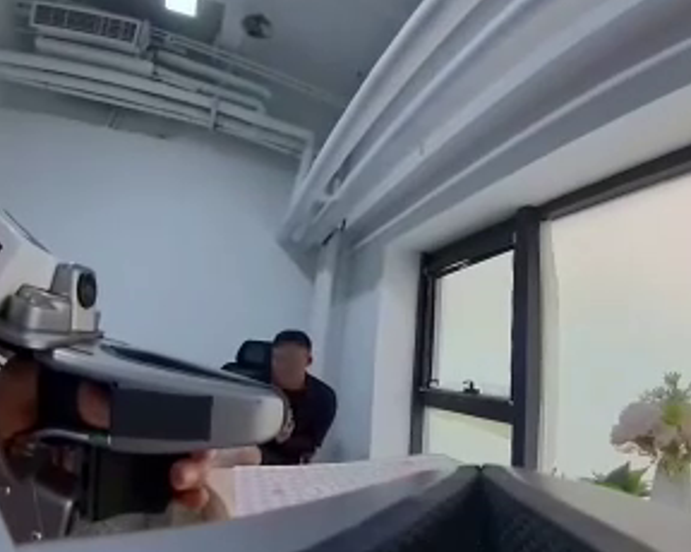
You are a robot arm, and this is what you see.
**Question:** What depth does the camera see the spot at column 272, row 375 at? Use metres. Leave out the unit.
**Answer:** 1.99

**Question:** I'm trying to tell which is farther from the camera, the spot at column 286, row 469 or the spot at column 332, row 428.
**Answer:** spot at column 332, row 428

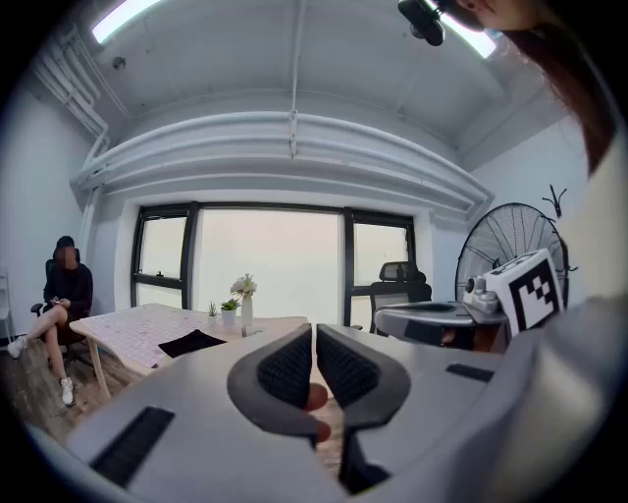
**Question:** What depth does the camera see the spot at column 277, row 214 at? Use metres. Leave out the unit.
**Answer:** 1.56

**Question:** I'm trying to tell which is farther from the camera, the spot at column 229, row 217 or the spot at column 385, row 148.
**Answer:** spot at column 229, row 217

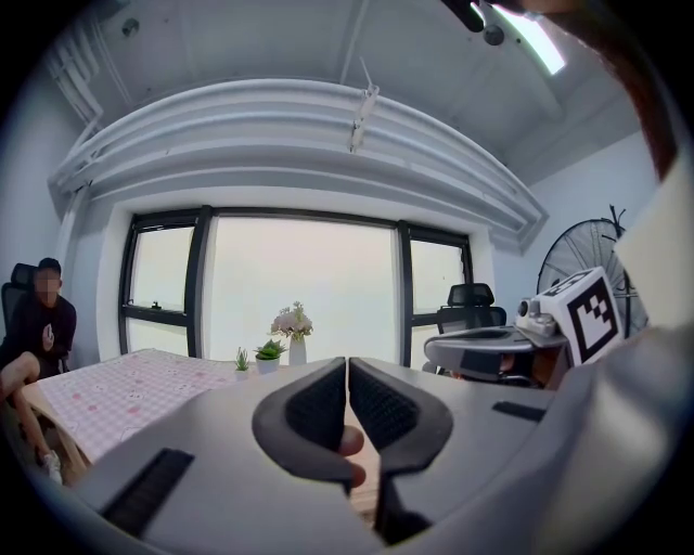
**Question:** What depth does the camera see the spot at column 247, row 207 at? Use metres. Leave out the unit.
**Answer:** 1.14

